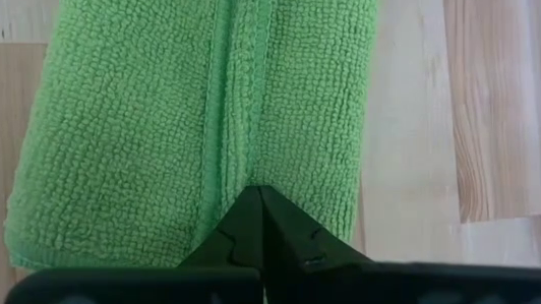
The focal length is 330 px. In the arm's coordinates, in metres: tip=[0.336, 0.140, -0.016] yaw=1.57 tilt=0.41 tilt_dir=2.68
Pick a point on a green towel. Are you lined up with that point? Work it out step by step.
Green towel: at (202, 94)
Going straight down, the gripper lands at: (249, 195)
Error right in the image ≈ -0.017 m
Error up in the image ≈ 0.034 m
Image right, in the arm's axes = (cos(yaw), sin(yaw)) = (cos(1.57), sin(1.57)) = (0.001, 1.000)
Image up, in the arm's axes = (-sin(yaw), cos(yaw)) = (-1.000, 0.001)
Move = error right × image right + error up × image up = -0.017 × (0.001, 1.000) + 0.034 × (-1.000, 0.001) = (-0.034, -0.017) m
Goal = tip + move = (0.336, 0.140) + (-0.034, -0.017) = (0.302, 0.123) m
Length of the move = √((-0.034)² + (-0.017)²) = 0.038 m
Lined up (within 0.02 m)? 0.038 ≥ 0.02, so no
